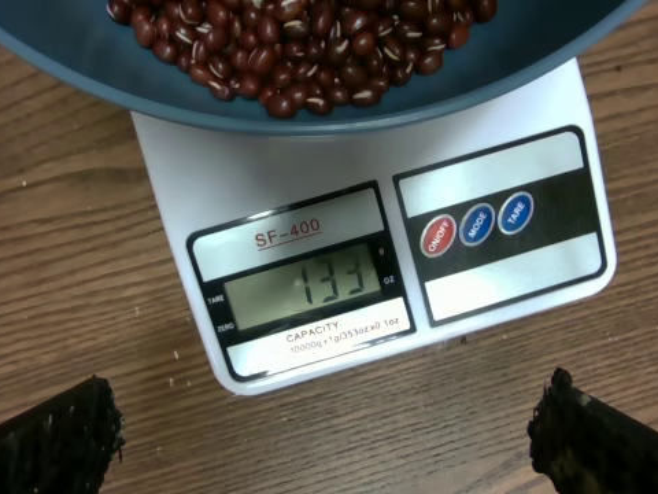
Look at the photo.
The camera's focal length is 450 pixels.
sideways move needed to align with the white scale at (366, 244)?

1.1 cm right.

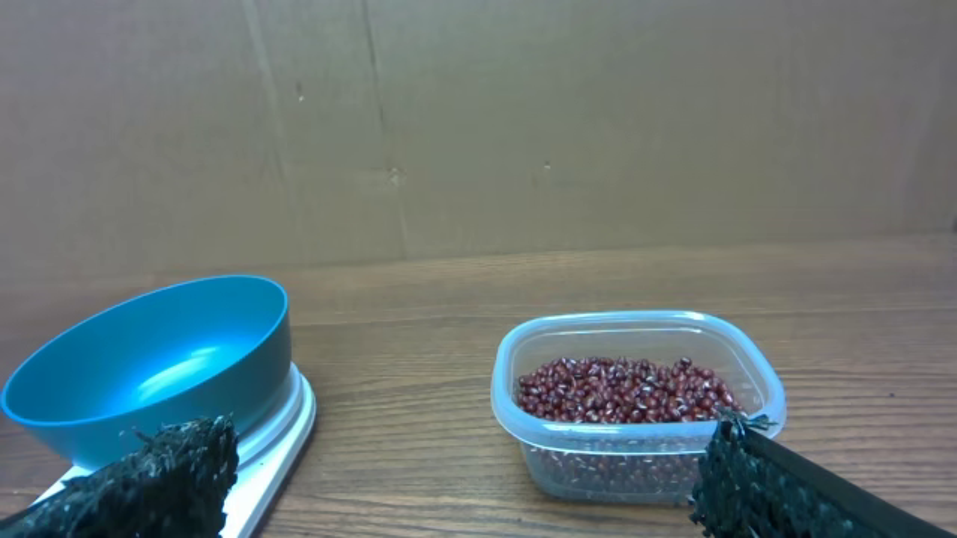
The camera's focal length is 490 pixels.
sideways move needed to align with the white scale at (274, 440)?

13.8 cm left.

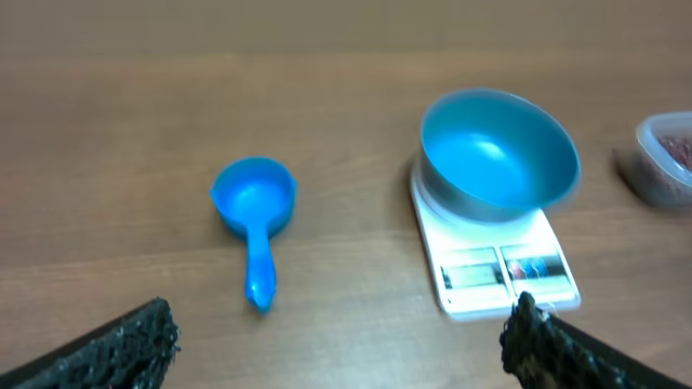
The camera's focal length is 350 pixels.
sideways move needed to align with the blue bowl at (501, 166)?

19.1 cm right.

